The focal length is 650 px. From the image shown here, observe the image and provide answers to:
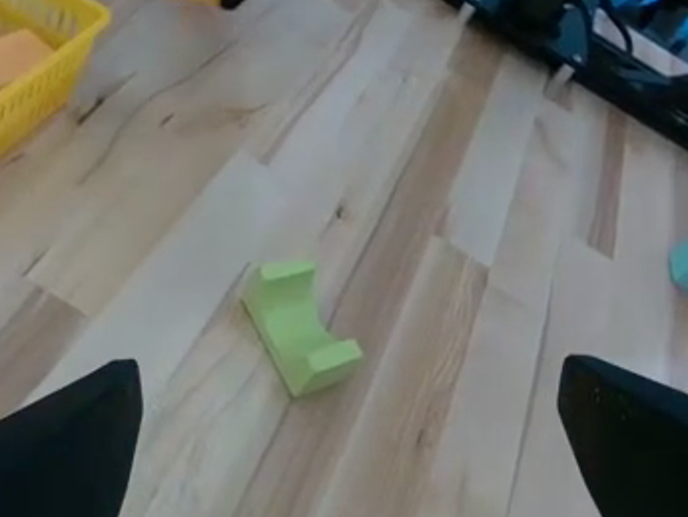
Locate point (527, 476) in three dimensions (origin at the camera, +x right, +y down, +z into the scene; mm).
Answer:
(95, 113, 341)

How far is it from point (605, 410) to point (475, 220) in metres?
0.359

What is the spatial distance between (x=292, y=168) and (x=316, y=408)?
0.524 ft

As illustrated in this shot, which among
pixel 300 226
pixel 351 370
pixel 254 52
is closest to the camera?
pixel 351 370

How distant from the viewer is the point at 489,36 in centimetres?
61.6

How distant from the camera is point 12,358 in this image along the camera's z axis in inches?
10.40

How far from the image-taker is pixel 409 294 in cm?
38.3

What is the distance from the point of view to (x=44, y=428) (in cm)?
7.5

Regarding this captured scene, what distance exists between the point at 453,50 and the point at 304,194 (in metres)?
0.257

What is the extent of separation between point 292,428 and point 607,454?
22.1 centimetres

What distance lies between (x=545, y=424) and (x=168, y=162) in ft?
0.848

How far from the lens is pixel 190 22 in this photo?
45.0 centimetres

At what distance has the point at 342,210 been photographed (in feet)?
1.316

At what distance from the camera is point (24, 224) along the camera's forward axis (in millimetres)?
304

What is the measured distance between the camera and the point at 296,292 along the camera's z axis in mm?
323

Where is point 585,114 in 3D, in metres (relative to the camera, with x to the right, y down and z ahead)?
(0.215, -0.129, 0.601)

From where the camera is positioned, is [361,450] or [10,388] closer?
[10,388]

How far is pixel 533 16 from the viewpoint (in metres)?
0.609

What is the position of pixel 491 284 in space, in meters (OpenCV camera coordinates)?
(0.092, 0.017, 0.418)

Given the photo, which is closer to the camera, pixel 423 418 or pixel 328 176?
pixel 423 418

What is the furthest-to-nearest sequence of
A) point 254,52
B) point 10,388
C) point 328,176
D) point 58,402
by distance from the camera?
1. point 254,52
2. point 328,176
3. point 10,388
4. point 58,402

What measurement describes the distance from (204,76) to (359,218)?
140 mm

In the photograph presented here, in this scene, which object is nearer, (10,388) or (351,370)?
(10,388)
